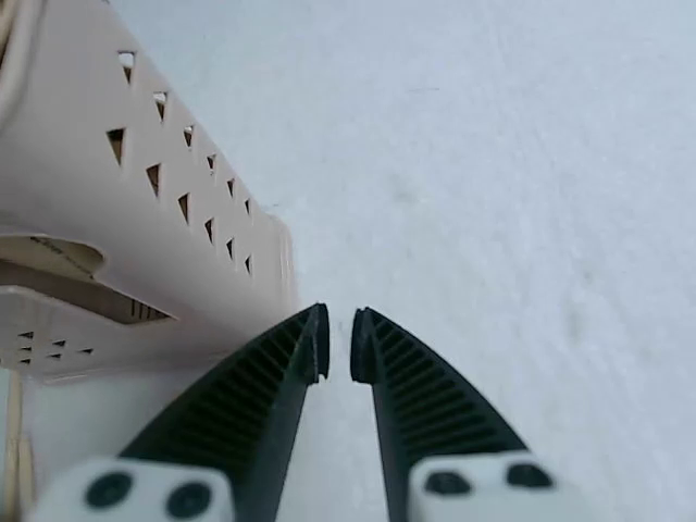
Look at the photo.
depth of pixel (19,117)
8.8cm
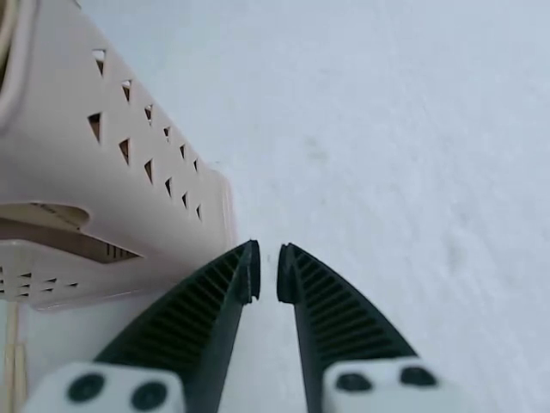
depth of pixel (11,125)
9.9cm
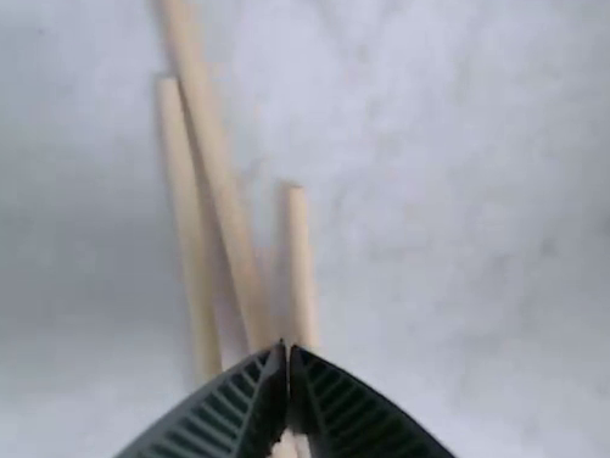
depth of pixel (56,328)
15.3cm
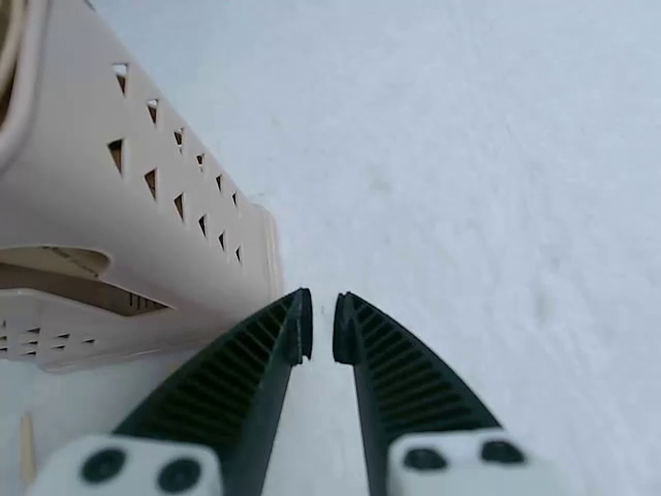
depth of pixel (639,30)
25.8cm
